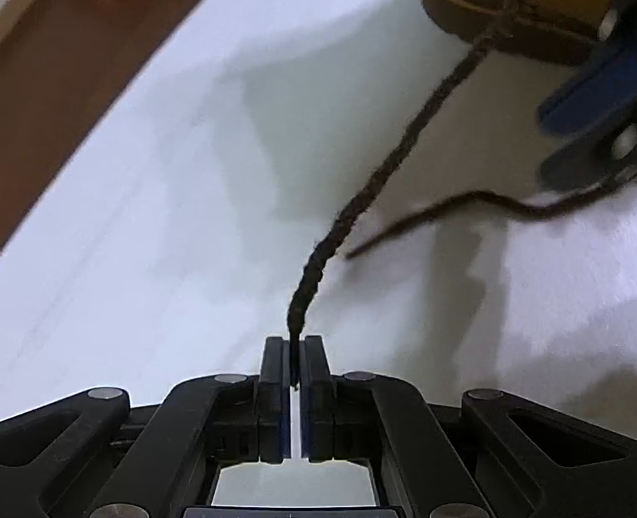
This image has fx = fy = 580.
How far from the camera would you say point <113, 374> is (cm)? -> 25.6 centimetres
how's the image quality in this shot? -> it's a bit soft and grainy, with blurry shadows and a bright sheen on the white surface.
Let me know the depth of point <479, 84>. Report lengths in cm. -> 28.7 centimetres
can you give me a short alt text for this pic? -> a black gripper pinches a dark brown cord above a white surface, with another cord end nearby.
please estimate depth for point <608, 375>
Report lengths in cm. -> 22.0 centimetres
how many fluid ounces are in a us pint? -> there are 16 us fluid ounces in a us pint.
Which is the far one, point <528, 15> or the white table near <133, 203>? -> the white table near <133, 203>
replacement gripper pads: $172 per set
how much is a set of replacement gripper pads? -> a set costs $172.
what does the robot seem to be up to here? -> it seems to be handling a dark brown cord, maybe to tie or thread it.
